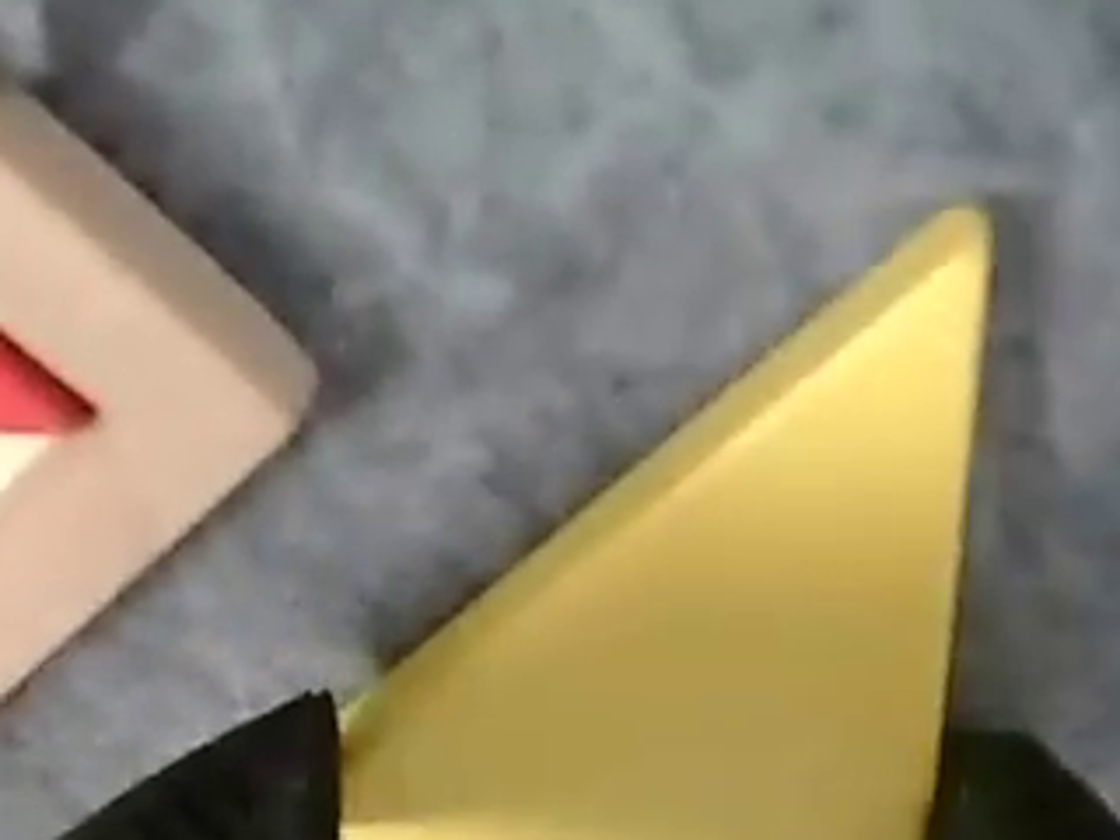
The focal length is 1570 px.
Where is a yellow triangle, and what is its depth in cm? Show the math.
Pixel: (642, 778)
Endpoints: (393, 675), (936, 731)
Size in the image = sqrt((936 - 393)^2 + (731 - 675)^2) = 546 px
Physical size ≈ 3.9 cm
Distance = focal length * physical size / size in the image = 1570 * 3.9 / 546 = 11.2 cm
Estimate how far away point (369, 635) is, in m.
0.120
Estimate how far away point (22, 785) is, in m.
0.134
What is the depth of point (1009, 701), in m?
0.116
